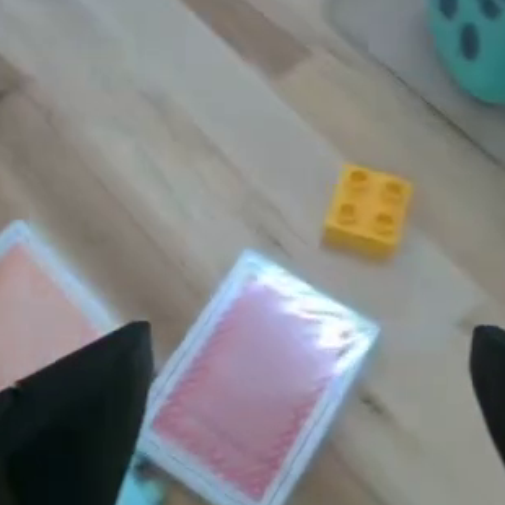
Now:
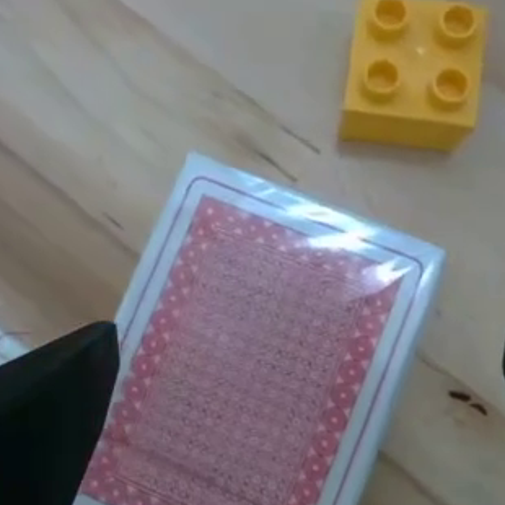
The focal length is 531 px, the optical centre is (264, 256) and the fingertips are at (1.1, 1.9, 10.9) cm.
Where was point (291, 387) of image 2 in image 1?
[281, 391]
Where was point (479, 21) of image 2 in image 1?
[404, 191]
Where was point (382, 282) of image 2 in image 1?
[342, 339]
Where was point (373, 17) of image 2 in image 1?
[348, 179]
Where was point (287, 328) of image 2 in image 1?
[284, 357]
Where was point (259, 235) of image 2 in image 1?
[275, 300]
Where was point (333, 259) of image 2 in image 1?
[314, 320]
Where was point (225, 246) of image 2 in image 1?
[256, 304]
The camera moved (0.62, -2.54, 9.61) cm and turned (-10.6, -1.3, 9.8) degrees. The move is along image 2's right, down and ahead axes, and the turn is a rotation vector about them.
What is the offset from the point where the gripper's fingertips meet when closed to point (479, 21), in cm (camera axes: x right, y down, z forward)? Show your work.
Same point in image 1: (404, 191)
Lens distortion: small
Corrected for the turn = (404, 191) rotated by (10.6, 1.3, -9.8) degrees = (401, 62)
Shift in x = 401 - 479 = -78 px
Pixels from centre = 401 - 264 = 137 px
Depth = (focal length × move right - pixels from centre × move ahead) / shift = (531 × 0.62 - 137 × 9.61) / (-78) = (329.22 - 1316.57) / (-78) = -987.35 / (-78) = 12.7 cm
Right of the camera = (x - centre x) × depth / focal length = (479 - 264) × 12.7 / 531 = 5.1 cm
Down from the camera = (y - centre y) × depth / focal length = (21 - 256) × 12.7 / 531 = -5.6 cm
Offset = (right, down, depth) - fingertips = (5.1, -5.6, 12.7) - (1.1, 1.9, 10.9) = (4.0, -7.5, 1.8) cm
Between the fingers? no
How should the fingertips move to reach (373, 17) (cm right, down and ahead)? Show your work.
Same point in image 1: (348, 179)
Lens distortion: small
Corrected for the turn = (348, 179) rotated by (10.6, 1.3, -9.8) degrees = (341, 59)
Shift in y = 59 - 17 = 42 px
Pixels from centre = 59 - 256 = -197 px
Depth = (focal length × move down - pixels from centre × move ahead) / shift = (531 × (-2.54) - (-197) × 9.61) / 42 = (-1348.74 - (-1893.17)) / 42 = 544.43 / 42 = 13.0 cm
Right of the camera = (x - centre x) × depth / focal length = (373 - 264) × 13.0 / 531 = 2.7 cm
Down from the camera = (y - centre y) × depth / focal length = (17 - 256) × 13.0 / 531 = -5.9 cm
Offset = (right, down, depth) - fingertips = (2.7, -5.9, 13.0) - (1.1, 1.9, 10.9) = (1.6, -7.8, 2.1) cm
Between the fingers? no
